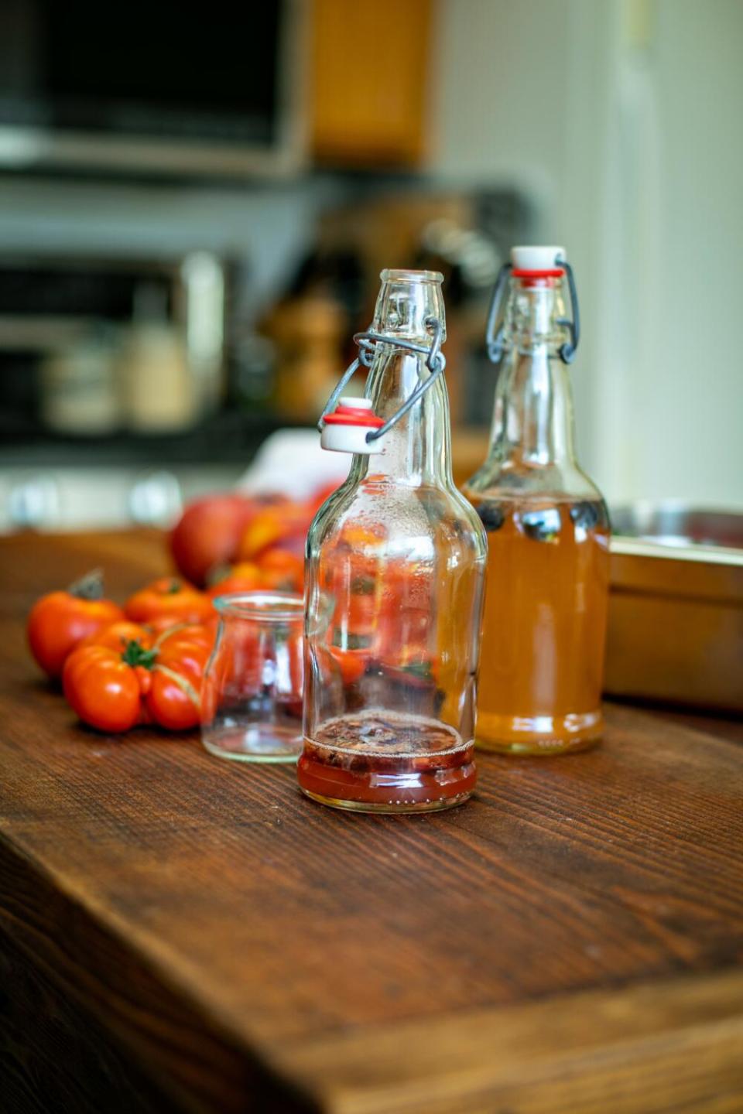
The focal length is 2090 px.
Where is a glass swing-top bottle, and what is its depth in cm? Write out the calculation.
Pixel: (391, 579)
Endpoints: (387, 810), (405, 271)
Span in the image = sqrt((405 - 387)^2 + (810 - 271)^2) = 539 px
True span ≈ 23.8 cm
Depth = focal length * true span / span in the image = 2090 * 23.8 / 539 = 92.3 cm
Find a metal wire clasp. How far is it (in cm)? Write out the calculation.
Pixel: (367, 361)
Endpoints: (317, 425), (443, 332)
Span in the image = sqrt((443 - 317)^2 + (425 - 332)^2) = 157 px
True span ≈ 6.7 cm
Depth = focal length * true span / span in the image = 2090 * 6.7 / 157 = 89.2 cm
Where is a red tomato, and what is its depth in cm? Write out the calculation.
Pixel: (139, 682)
Endpoints: (65, 695), (204, 668)
Span in the image = sqrt((204 - 65)^2 + (695 - 668)^2) = 142 px
True span ≈ 7.0 cm
Depth = focal length * true span / span in the image = 2090 * 7.0 / 142 = 103.0 cm
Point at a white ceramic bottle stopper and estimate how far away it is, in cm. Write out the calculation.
Pixel: (351, 427)
Endpoints: (320, 435), (382, 420)
Span in the image = sqrt((382 - 320)^2 + (435 - 420)^2) = 64 px
True span ≈ 2.7 cm
Depth = focal length * true span / span in the image = 2090 * 2.7 / 64 = 88.2 cm
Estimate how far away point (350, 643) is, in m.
0.921
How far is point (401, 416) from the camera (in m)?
0.900
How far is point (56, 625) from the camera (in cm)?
110.4
